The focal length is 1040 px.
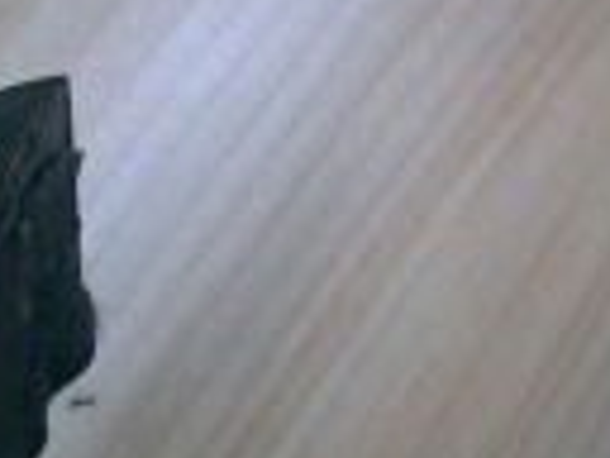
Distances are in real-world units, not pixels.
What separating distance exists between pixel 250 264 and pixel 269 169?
1.6cm

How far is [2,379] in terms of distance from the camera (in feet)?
0.265

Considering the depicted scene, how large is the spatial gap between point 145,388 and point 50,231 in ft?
0.221

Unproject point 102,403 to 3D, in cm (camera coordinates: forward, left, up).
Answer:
(15.7, 3.1, -2.6)

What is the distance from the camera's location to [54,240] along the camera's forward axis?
0.318ft

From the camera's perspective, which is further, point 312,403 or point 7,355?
point 312,403

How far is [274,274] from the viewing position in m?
0.166

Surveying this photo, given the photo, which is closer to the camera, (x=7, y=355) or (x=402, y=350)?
(x=7, y=355)

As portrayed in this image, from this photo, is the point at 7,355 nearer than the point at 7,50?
Yes

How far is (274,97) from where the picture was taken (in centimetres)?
17.5

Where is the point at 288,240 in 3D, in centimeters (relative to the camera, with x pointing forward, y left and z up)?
(16.8, 0.3, -0.2)

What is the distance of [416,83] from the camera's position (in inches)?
7.05

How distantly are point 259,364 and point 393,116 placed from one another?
0.048 meters

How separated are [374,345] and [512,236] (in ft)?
0.099

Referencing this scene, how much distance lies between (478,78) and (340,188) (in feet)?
0.108

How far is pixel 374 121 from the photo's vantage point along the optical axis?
17.6 cm

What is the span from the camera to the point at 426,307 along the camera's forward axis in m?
0.168

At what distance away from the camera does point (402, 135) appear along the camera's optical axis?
0.577 feet

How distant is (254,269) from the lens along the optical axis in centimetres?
16.6

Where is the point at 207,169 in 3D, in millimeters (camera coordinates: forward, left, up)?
(169, 16, 10)

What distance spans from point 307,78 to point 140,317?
5.0cm
